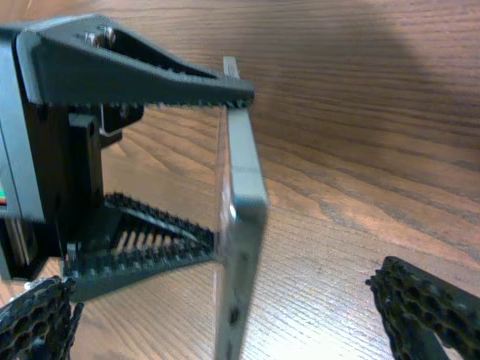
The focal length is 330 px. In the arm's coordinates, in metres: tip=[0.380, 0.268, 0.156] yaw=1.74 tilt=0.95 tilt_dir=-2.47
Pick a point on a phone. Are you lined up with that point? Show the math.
Phone: pixel (242, 216)
Where the gripper would land if it went straight down: (343, 300)
Gap right in the image ≈ 0.024 m (measured parallel to the ground, though from here the point appears left of the landing spot)
Gap up in the image ≈ 0.016 m
Image right, in the arm's axes = (cos(yaw), sin(yaw)) = (cos(1.74), sin(1.74)) = (-0.168, 0.986)
Image up, in the arm's axes = (-sin(yaw), cos(yaw)) = (-0.986, -0.168)
Move = gap right * image right + gap up * image up = 0.024 * (-0.168, 0.986) + 0.016 * (-0.986, -0.168) = (-0.020, 0.021) m
Target = tip + move = (0.380, 0.268) + (-0.020, 0.021) = (0.360, 0.289) m
Distance to move = sqrt((-0.020)^2 + 0.021^2) = 0.029 m
Lined up (within 0.02 m)? 0.029 >= 0.02, so no
